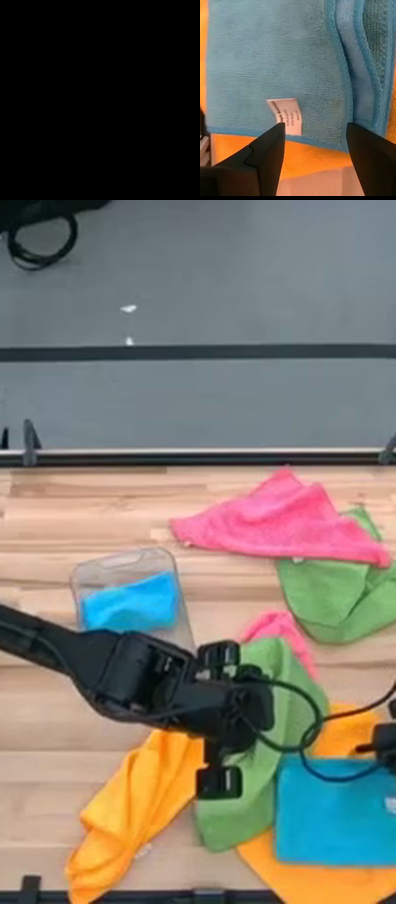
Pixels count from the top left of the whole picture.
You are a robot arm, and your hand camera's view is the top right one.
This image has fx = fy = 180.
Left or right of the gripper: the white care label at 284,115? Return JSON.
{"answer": "left"}

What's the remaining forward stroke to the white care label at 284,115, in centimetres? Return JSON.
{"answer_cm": 2.5}

